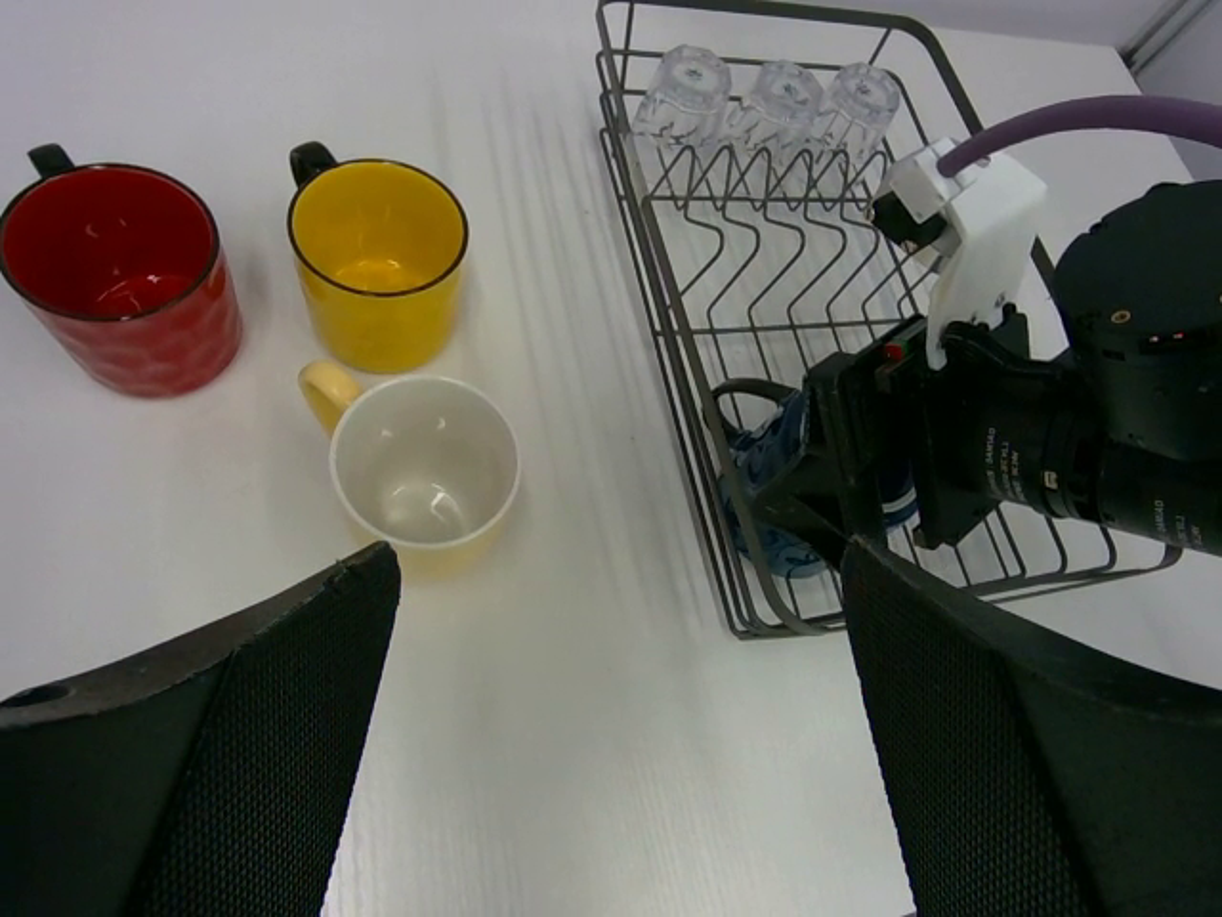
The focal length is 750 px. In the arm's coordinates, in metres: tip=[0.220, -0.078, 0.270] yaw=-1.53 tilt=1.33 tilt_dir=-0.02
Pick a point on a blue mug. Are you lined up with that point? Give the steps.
Blue mug: pixel (766, 449)
Where the gripper would land if lowered straight down: (490, 715)
Offset right in the image ≈ 0.124 m
Offset up in the image ≈ 0.124 m
Image right, in the arm's axes = (cos(yaw), sin(yaw)) = (cos(-1.53), sin(-1.53)) = (0.041, -0.999)
Image up, in the arm's axes = (-sin(yaw), cos(yaw)) = (0.999, 0.041)
Move = offset right × image right + offset up × image up = 0.124 × (0.041, -0.999) + 0.124 × (0.999, 0.041) = (0.129, -0.119) m
Target = tip + move = (0.220, -0.078) + (0.129, -0.119) = (0.349, -0.197) m
Distance to move = √(0.129² + (-0.119)²) = 0.176 m
Lined up (within 0.02 m)? 0.176 ≥ 0.02, so no
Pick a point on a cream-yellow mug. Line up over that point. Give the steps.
Cream-yellow mug: pixel (426, 469)
Where the gripper would land if lowered straight down: (490, 715)
Offset right in the image ≈ -0.045 m
Offset up in the image ≈ 0.123 m
Image right, in the arm's axes = (cos(yaw), sin(yaw)) = (cos(-1.53), sin(-1.53)) = (0.041, -0.999)
Image up, in the arm's axes = (-sin(yaw), cos(yaw)) = (0.999, 0.041)
Move = offset right × image right + offset up × image up = -0.045 × (0.041, -0.999) + 0.123 × (0.999, 0.041) = (0.121, 0.050) m
Target = tip + move = (0.220, -0.078) + (0.121, 0.050) = (0.341, -0.028) m
Distance to move = √(0.121² + 0.050²) = 0.131 m
Lined up before the move (within 0.02 m)? 0.131 ≥ 0.02, so no
